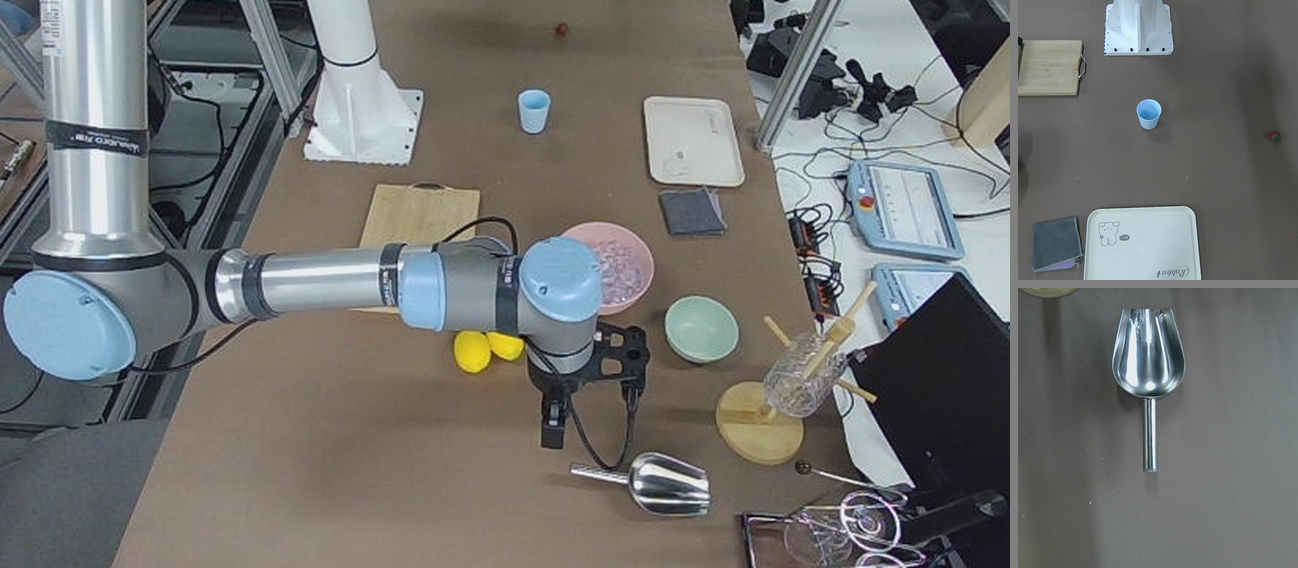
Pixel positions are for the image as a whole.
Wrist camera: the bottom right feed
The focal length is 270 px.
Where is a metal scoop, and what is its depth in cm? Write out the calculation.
Position in the image: (1149, 359)
Opposite edges: (1148, 309), (1148, 471)
Apparent size = 471 - 309 = 162 px
True size: about 22.9 cm
Depth = focal length * true size / apparent size = 270 * 22.9 / 162 = 38.2 cm
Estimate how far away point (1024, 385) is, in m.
0.40
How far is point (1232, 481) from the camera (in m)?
0.39
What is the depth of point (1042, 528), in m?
0.38
